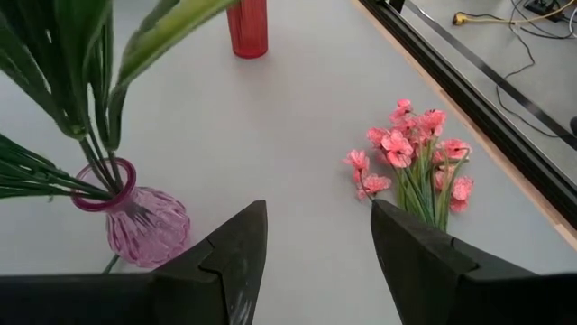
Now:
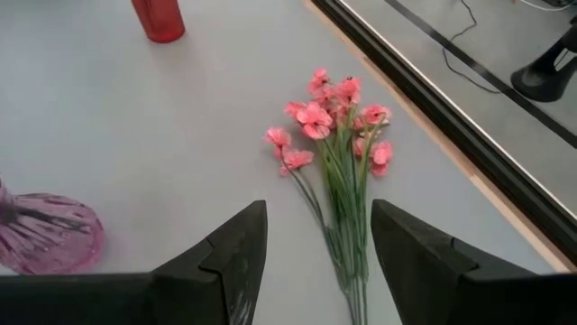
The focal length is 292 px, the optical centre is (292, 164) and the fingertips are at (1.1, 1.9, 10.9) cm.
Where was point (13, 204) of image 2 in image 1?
[135, 195]
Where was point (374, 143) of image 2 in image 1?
[455, 178]
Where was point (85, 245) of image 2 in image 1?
[177, 239]
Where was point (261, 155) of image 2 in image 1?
[338, 177]
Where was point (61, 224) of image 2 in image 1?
[163, 218]
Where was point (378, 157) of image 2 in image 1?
[457, 192]
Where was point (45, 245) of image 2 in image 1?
[147, 235]
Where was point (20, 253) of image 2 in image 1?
[128, 239]
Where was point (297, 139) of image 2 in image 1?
[375, 164]
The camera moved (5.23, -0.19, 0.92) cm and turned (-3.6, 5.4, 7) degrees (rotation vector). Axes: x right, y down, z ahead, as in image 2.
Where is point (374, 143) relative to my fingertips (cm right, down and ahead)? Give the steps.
Match in image 1: (455, 178)
Lens distortion: small
Without the rotation = (455, 178) rotated by (3.6, -5.4, -7) degrees = (420, 142)
Parallax in x = 420 − 374 = 46 px
Pixels from centre = 420 − 292 = 128 px
Depth = (focal length × move right − pixels from centre × move ahead) / parallax = (292 × 5.23 − 128 × 0.92) / 46 = (1527.16 − 117.76) / 46 = 1409.4 / 46 = 30.6 cm
Right of the camera = (x − centre x) × depth / focal length = (374 − 292) × 30.6 / 292 = 8.6 cm
Down from the camera = (y − centre y) × depth / focal length = (143 − 164) × 30.6 / 292 = -2.2 cm
From the fingertips = (right, down, depth) − fingertips = (8.6, -2.2, 30.6) − (1.1, 1.9, 10.9) = (7.5, -4.1, 19.7) cm
Between the fingers? no
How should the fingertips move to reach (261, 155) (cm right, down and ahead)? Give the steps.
Match in image 1: (338, 177)
Lens distortion: small
Without the rotation = (338, 177) rotated by (3.6, -5.4, -7) degrees = (310, 155)
Parallax in x = 310 − 261 = 49 px
Pixels from centre = 310 − 292 = 18 px
Depth = (focal length × move right − pixels from centre × move ahead) / parallax = (292 × 5.23 − 18 × 0.92) / 49 = (1527.16 − 16.56) / 49 = 1510.6 / 49 = 30.8 cm
Right of the camera = (x − centre x) × depth / focal length = (261 − 292) × 30.8 / 292 = -3.3 cm
Down from the camera = (y − centre y) × depth / focal length = (155 − 164) × 30.8 / 292 = -0.9 cm
From the fingertips = (right, down, depth) − fingertips = (-3.3, -0.9, 30.8) − (1.1, 1.9, 10.9) = (-4.4, -2.8, 19.9) cm
Between the fingers? no
